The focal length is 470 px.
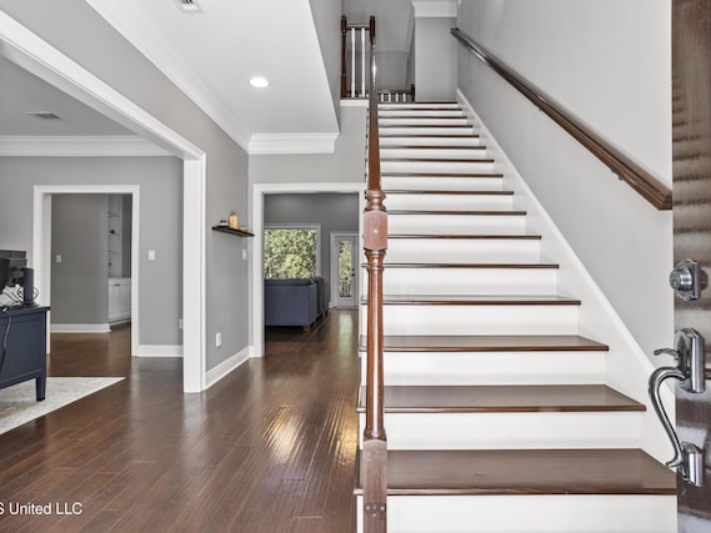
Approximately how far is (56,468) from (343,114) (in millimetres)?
4080

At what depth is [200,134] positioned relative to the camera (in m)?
3.84

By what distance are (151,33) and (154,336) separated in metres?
3.71

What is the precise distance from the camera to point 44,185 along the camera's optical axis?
5659 millimetres

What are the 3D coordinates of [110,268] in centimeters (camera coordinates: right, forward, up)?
(-425, 839, -4)

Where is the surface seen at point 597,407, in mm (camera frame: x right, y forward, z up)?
(870, 1667, -506)

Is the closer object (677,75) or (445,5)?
(677,75)

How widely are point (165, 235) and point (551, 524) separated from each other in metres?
5.20

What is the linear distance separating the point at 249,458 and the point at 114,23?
2398mm

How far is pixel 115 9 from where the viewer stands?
2498 mm

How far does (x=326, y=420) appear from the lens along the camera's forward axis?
122 inches

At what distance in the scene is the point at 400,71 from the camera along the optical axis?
8717mm

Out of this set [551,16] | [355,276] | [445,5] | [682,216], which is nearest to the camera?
[682,216]

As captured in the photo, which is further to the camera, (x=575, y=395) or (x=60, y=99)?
(x=60, y=99)

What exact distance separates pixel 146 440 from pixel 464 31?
519cm

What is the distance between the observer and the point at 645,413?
1.65 metres

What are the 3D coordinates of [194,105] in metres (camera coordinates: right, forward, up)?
(-1.24, 3.71, 1.25)

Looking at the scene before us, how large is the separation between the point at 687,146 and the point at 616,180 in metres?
1.28

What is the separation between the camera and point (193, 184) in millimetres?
3914

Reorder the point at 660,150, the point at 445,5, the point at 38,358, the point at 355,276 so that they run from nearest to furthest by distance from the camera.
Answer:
the point at 660,150, the point at 38,358, the point at 445,5, the point at 355,276

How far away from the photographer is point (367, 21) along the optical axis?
25.0 ft

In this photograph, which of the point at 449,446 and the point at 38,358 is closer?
the point at 449,446

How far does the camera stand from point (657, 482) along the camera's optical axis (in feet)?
4.69
